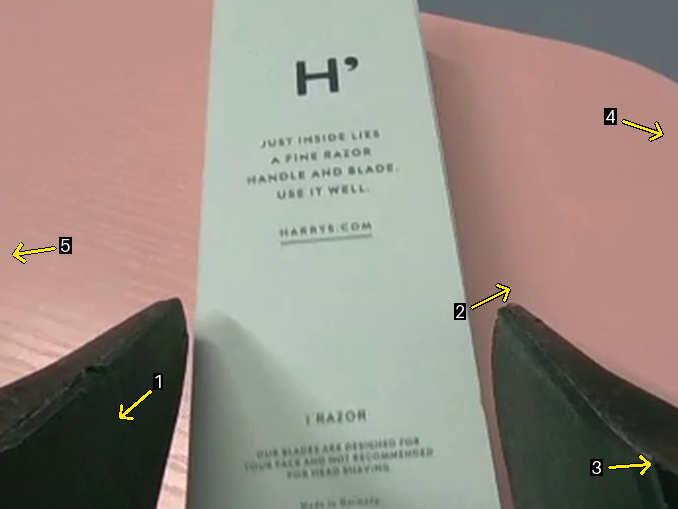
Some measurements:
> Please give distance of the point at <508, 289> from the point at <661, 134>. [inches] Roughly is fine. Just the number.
3
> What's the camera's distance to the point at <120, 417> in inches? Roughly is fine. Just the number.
4
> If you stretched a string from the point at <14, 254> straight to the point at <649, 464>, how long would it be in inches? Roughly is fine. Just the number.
7
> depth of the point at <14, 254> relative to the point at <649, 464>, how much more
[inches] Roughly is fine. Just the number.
5
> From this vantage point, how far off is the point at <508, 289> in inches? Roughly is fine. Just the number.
8
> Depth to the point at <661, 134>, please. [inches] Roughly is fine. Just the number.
9
